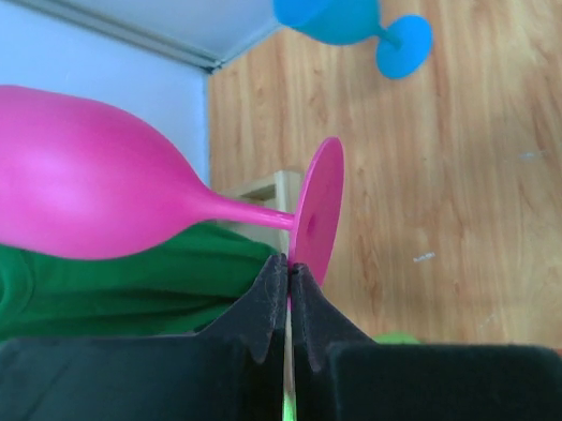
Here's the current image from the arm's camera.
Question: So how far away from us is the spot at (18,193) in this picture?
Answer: 17.4 centimeters

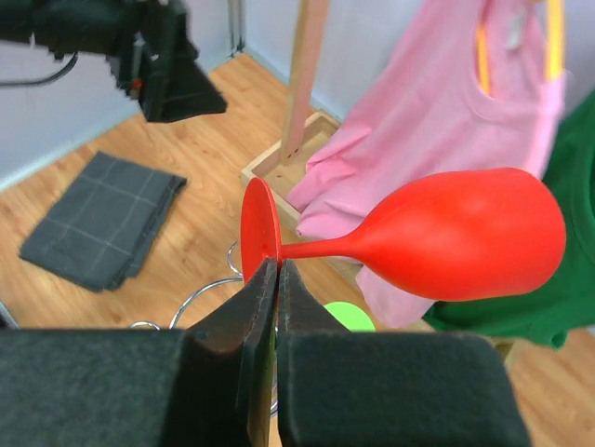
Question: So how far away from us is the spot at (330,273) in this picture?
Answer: 67.0 centimeters

